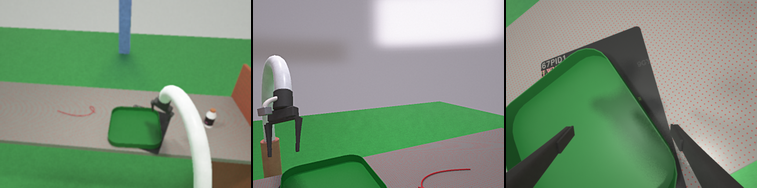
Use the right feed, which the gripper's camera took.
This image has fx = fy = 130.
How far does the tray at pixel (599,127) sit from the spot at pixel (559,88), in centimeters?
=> 13.9
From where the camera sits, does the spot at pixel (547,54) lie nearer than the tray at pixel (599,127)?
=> No
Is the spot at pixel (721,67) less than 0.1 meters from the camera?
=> No
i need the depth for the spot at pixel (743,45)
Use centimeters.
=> 24.0
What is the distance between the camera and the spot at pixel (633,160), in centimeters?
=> 24.7
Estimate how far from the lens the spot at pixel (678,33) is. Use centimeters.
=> 27.3
